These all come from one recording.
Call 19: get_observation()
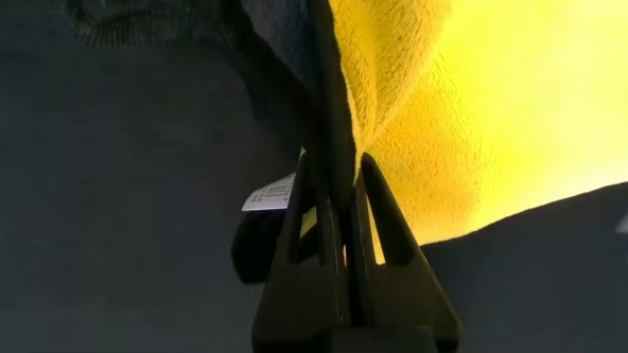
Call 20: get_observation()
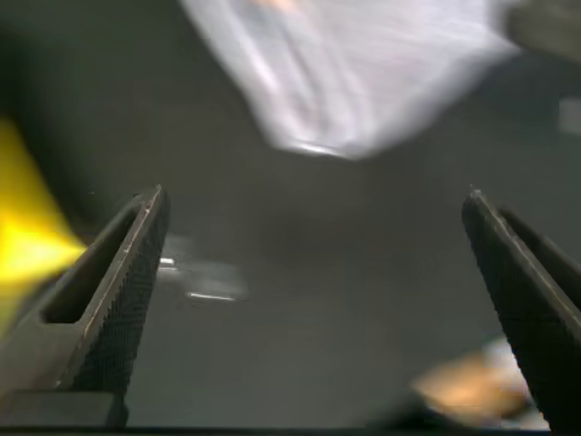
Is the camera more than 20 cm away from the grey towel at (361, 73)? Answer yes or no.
Yes.

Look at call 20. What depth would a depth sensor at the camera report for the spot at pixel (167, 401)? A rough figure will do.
27 cm.

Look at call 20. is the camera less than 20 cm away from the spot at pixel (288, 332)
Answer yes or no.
No.

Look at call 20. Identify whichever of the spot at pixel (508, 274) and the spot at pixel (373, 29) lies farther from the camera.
The spot at pixel (373, 29).

